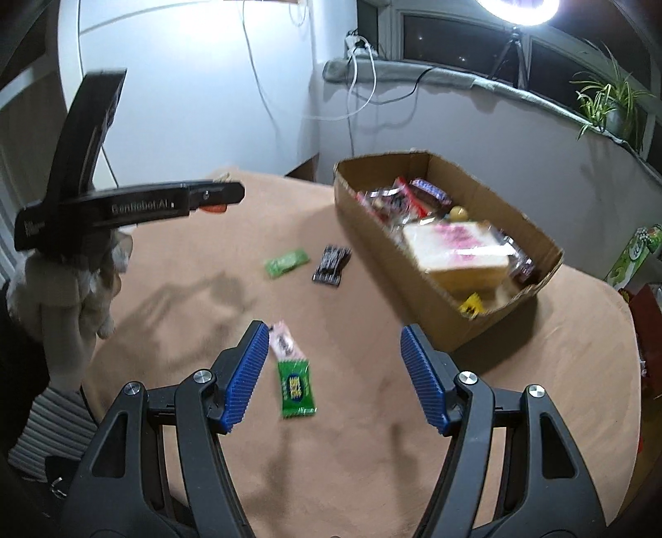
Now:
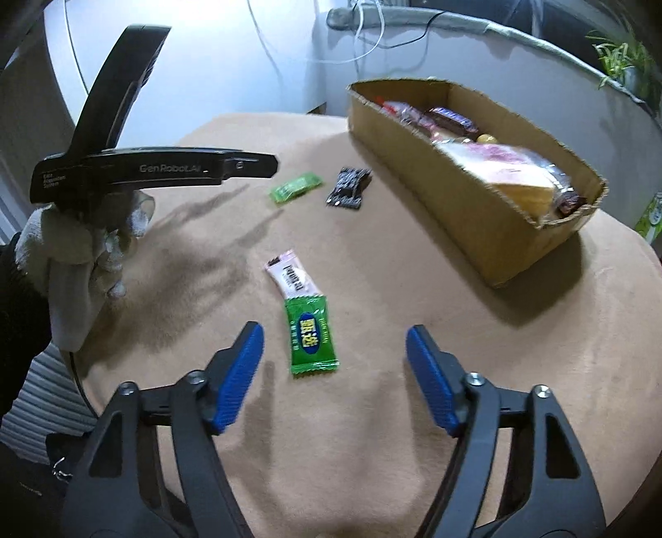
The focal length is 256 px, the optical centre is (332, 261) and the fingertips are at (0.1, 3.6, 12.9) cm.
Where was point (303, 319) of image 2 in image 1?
[291, 377]
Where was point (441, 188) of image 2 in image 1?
[403, 276]
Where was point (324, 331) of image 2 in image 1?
[306, 386]
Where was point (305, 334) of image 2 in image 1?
[292, 388]
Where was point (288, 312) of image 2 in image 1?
[280, 371]
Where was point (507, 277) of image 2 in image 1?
[452, 347]
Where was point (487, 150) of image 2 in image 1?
[451, 232]
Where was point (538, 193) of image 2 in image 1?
[491, 271]
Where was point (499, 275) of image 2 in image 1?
[446, 345]
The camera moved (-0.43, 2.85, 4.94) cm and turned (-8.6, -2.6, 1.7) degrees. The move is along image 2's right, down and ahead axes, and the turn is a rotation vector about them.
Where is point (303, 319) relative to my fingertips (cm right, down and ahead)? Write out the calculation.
Same point in image 1: (291, 377)
Lens distortion: too large to triangulate
Estimated depth ≈ 14.0 cm
Right of the camera ≈ -1.7 cm
Down from the camera ≈ 3.3 cm
From the fingertips = (right, down, depth) - fingertips = (-1.7, 3.3, 14.0) - (0.1, 3.6, 12.9) = (-1.8, -0.3, 1.1) cm
Between the fingers? maybe
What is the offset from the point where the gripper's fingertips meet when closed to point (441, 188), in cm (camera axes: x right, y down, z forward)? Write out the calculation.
Same point in image 1: (403, 276)
Lens distortion: too large to triangulate
Estimated depth ≈ 15.8 cm
Right of the camera ≈ 7.4 cm
Down from the camera ≈ -4.9 cm
From the fingertips = (right, down, depth) - fingertips = (7.4, -4.9, 15.8) - (0.1, 3.6, 12.9) = (7.3, -8.5, 2.9) cm
Between the fingers? no
